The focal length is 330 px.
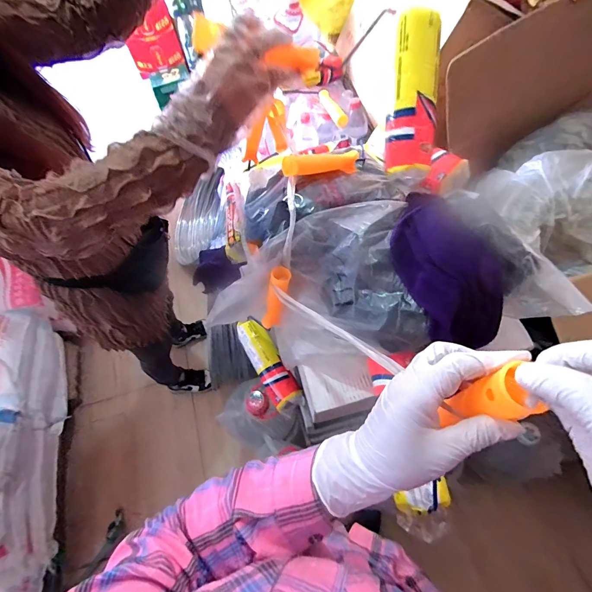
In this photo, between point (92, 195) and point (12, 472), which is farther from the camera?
point (12, 472)

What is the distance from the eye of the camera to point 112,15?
53.8 centimetres

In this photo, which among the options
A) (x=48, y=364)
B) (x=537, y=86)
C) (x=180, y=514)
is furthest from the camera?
(x=48, y=364)

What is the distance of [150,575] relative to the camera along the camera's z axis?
0.25 meters

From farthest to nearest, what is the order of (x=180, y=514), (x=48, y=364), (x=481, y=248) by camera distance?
1. (x=48, y=364)
2. (x=481, y=248)
3. (x=180, y=514)

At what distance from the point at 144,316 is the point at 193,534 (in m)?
0.67

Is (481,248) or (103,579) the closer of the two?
(103,579)

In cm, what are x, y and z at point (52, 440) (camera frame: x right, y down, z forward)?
(-93.4, 55.7, 127.3)

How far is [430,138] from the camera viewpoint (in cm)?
45.5

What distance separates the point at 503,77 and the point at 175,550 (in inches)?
39.84

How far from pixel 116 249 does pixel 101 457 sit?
122.6 cm

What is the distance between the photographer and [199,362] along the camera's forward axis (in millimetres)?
1561

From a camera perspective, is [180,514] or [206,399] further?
[206,399]

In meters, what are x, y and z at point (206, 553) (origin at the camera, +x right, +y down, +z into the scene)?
(-0.078, 0.224, 0.289)

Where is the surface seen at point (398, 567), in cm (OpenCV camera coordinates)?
(12.9, 34.1, 41.7)

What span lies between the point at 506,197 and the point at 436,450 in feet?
2.08

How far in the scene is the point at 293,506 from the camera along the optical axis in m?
0.28

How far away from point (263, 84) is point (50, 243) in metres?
0.31

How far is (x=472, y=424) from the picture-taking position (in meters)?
0.24

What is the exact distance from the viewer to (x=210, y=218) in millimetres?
1874

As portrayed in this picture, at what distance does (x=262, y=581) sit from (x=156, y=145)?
417 millimetres

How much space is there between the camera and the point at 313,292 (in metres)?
0.57

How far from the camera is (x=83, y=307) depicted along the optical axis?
0.80 meters
